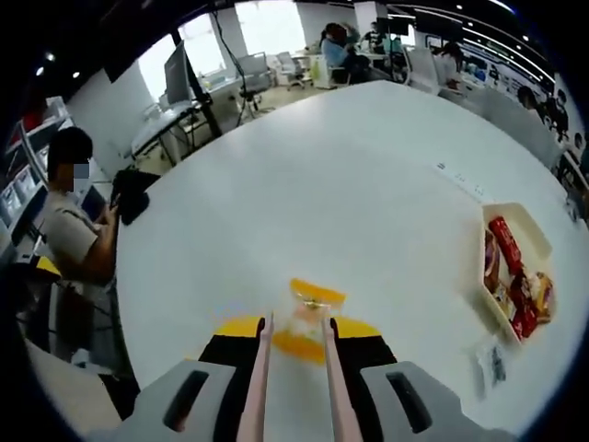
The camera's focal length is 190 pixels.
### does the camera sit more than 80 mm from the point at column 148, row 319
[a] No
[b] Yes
b

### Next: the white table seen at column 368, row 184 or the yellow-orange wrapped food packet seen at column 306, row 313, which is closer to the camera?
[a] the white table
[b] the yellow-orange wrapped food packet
b

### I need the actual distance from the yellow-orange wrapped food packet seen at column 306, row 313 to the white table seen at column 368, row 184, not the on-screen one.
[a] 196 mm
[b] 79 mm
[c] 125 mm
a

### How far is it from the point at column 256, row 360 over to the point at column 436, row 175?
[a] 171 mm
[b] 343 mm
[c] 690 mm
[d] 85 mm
b

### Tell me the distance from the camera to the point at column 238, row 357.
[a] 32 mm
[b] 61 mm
b

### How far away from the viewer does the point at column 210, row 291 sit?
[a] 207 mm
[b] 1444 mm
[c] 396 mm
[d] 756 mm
a

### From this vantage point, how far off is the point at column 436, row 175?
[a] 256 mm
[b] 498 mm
a

